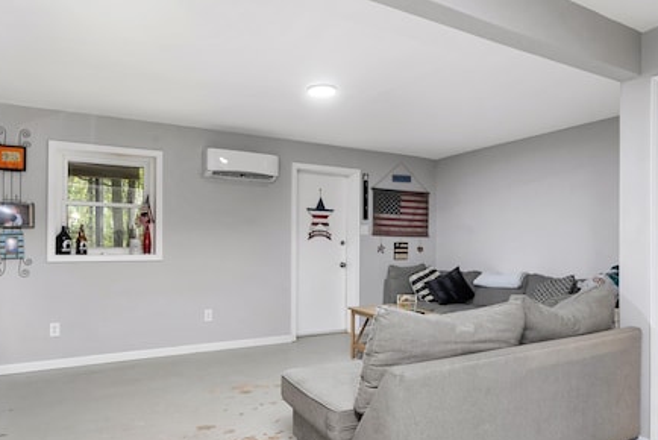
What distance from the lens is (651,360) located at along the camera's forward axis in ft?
8.12

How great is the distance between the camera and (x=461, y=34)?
2632 mm

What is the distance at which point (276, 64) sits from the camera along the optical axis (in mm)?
3049

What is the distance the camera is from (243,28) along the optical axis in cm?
254

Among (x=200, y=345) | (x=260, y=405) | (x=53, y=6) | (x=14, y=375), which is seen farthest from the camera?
(x=200, y=345)

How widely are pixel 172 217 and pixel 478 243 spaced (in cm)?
362

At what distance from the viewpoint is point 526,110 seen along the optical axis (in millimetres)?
4113

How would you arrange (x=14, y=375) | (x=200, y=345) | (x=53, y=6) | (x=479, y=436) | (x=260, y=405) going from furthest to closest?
(x=200, y=345) > (x=14, y=375) > (x=260, y=405) > (x=53, y=6) > (x=479, y=436)

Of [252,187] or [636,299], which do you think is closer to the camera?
[636,299]

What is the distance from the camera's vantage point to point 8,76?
3.25 m

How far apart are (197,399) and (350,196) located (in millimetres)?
3217

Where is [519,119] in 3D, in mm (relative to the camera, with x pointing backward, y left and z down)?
(-4404, -1786, -944)

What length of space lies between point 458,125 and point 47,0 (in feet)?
11.6

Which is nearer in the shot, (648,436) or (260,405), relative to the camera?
(648,436)

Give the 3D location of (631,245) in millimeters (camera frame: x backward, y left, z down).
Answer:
(-2601, -1687, 143)

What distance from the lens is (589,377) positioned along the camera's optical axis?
2.20 m

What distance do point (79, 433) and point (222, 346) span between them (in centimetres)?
208

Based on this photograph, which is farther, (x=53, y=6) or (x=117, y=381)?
(x=117, y=381)

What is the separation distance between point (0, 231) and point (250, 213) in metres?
2.25

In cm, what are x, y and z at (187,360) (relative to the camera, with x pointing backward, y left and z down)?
(-424, 134, 133)

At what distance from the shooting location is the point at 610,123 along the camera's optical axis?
4.39 m

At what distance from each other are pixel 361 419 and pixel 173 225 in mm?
3253

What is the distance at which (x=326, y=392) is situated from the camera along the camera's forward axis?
2.07 m
